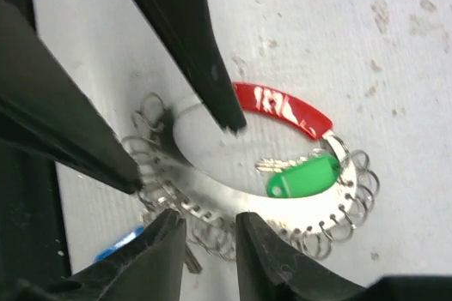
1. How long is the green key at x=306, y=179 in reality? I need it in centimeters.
5.0
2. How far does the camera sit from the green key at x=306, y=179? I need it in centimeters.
23.9
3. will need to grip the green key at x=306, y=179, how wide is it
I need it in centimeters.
2.0
